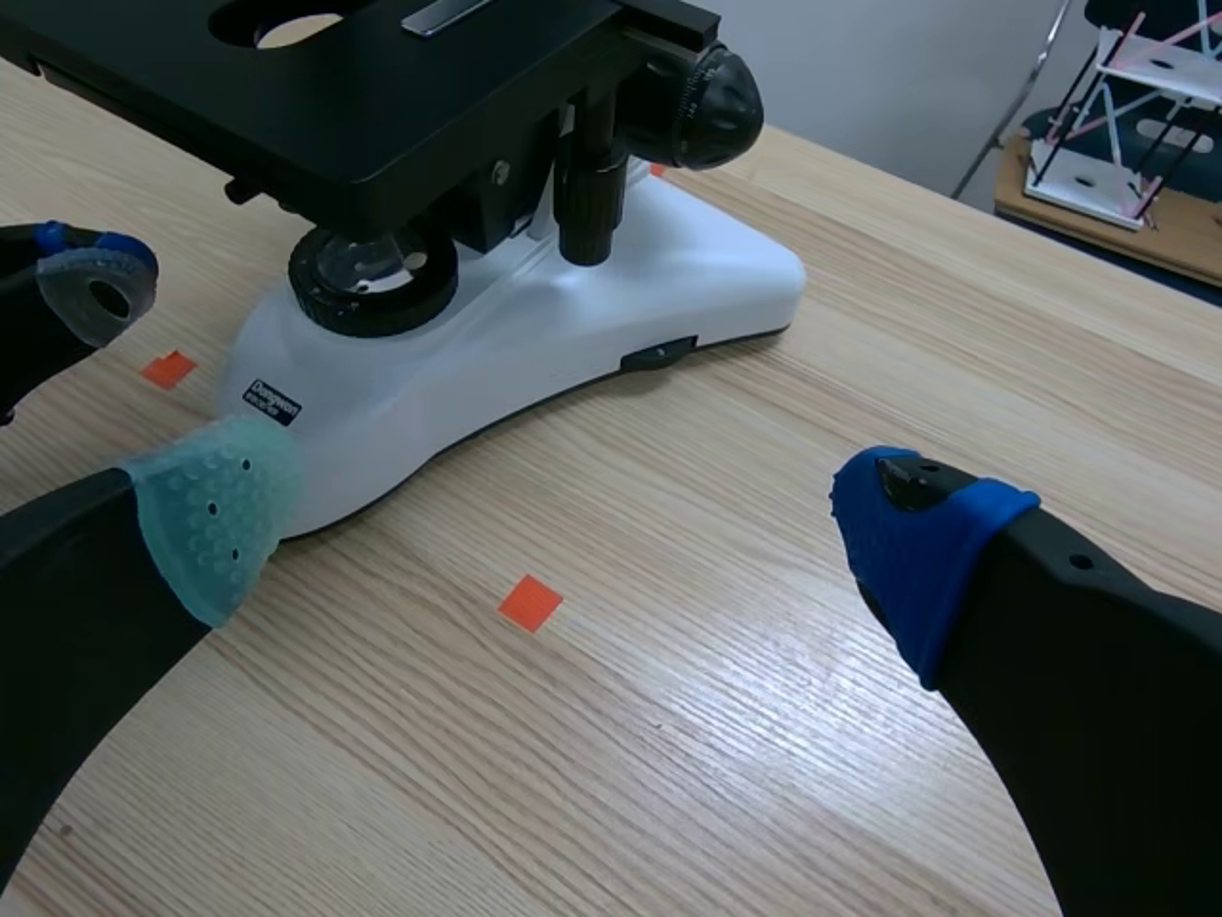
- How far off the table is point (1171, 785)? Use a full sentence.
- Measured up from the table, point (1171, 785) is at 8.9 in.
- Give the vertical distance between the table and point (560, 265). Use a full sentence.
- Measured up from the table, point (560, 265) is at 2.5 in.
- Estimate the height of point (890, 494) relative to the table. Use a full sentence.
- Relative to the table, the height of point (890, 494) is 8.2 in.
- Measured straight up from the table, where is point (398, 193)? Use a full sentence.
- Point (398, 193) is 7.0 in above the table.
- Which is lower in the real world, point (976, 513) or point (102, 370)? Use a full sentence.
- The one that's lower is point (102, 370).
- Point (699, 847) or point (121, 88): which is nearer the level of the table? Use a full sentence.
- Of point (699, 847) and point (121, 88), point (699, 847) is lower.
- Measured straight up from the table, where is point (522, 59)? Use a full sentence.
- Relative to the table, the height of point (522, 59) is 7.2 in.
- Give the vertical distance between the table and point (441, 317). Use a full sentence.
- Measured up from the table, point (441, 317) is at 2.8 in.
